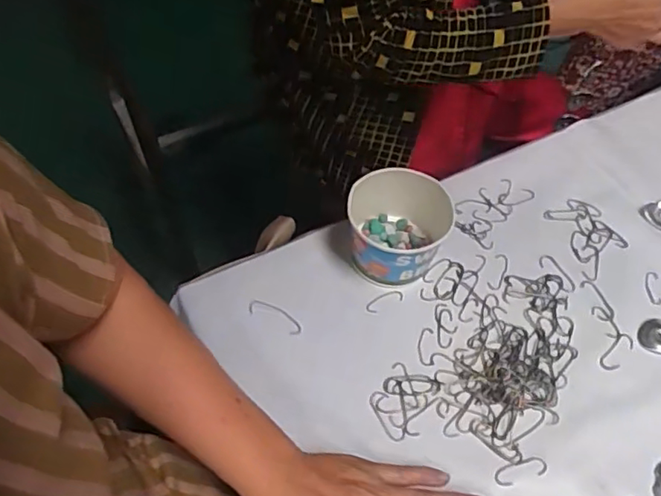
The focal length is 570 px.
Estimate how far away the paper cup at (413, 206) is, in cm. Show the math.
Opposite edges: (400, 168), (400, 284)
Physical size ≈ 11.0 cm
Apparent size = 284 − 168 = 116 px
Distance = focal length × physical size / apparent size = 570 × 11.0 / 116 = 54.1 cm
